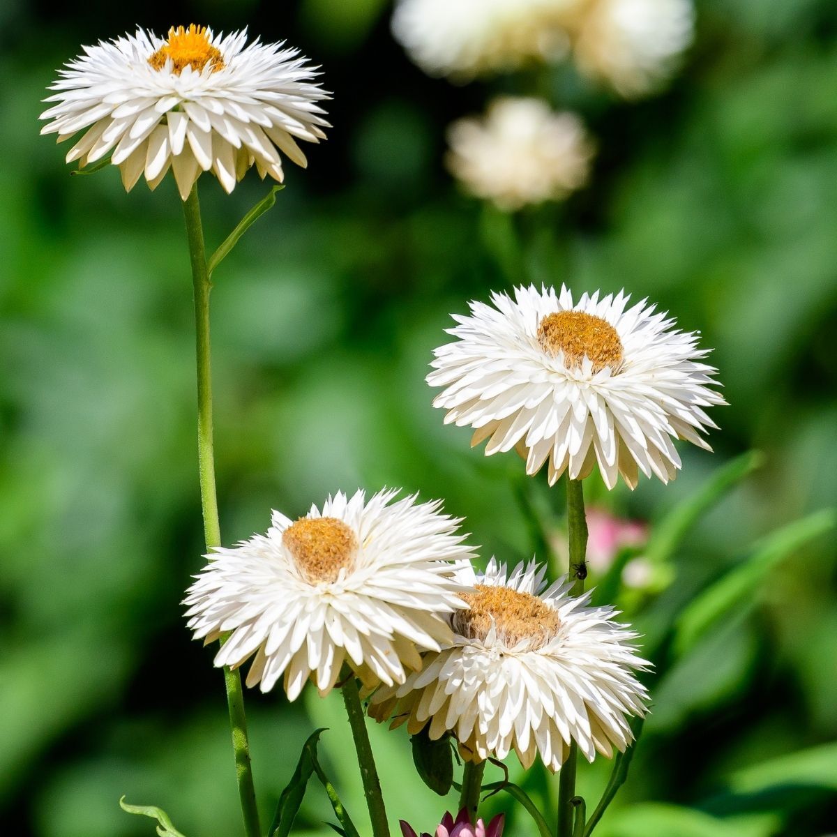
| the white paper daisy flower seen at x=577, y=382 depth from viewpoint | 28.0 cm |
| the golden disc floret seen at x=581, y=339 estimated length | 1.5 cm |
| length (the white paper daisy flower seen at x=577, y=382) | 4.7 cm |
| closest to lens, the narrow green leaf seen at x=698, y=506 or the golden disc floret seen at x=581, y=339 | The golden disc floret |
